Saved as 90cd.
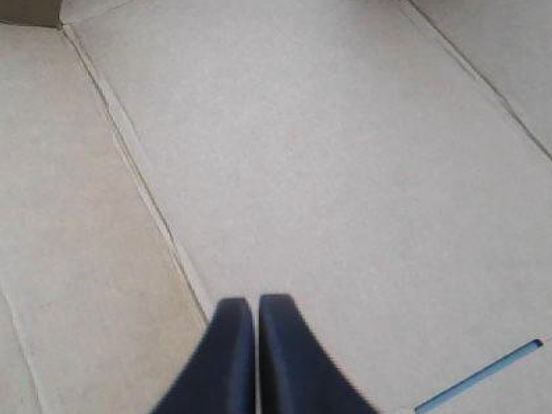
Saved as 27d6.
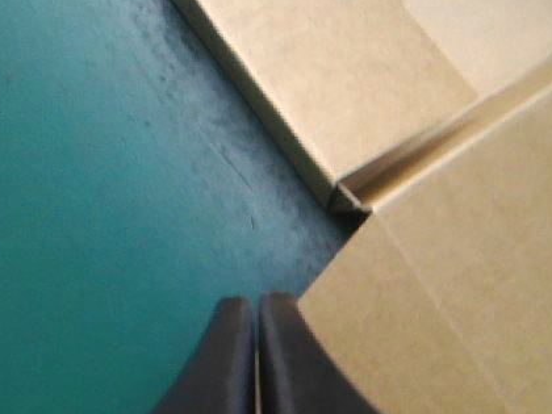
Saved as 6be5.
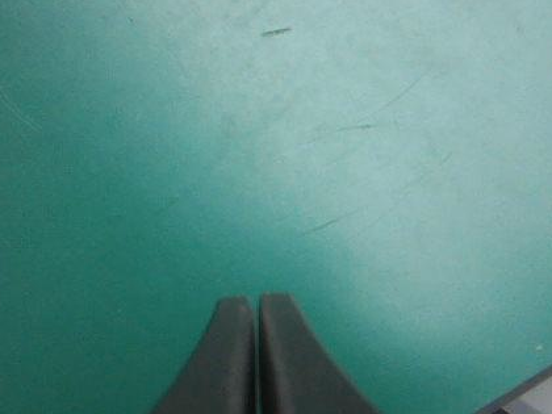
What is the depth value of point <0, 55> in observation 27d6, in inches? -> ~14.5 inches
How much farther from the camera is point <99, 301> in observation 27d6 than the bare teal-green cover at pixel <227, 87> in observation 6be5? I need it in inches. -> 5.7 inches
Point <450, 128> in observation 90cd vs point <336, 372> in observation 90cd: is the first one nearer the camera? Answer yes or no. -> No
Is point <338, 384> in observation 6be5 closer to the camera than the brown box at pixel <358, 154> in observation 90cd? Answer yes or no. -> Yes
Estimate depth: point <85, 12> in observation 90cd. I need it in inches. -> ~14.5 inches
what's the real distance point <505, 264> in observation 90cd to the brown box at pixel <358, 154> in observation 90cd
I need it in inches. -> ~3.4 inches
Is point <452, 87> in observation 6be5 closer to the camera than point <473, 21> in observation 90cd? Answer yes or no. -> Yes
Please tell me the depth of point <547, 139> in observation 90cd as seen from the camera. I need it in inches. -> ~13.1 inches
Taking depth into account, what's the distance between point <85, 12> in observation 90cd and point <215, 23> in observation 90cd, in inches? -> ~3.0 inches
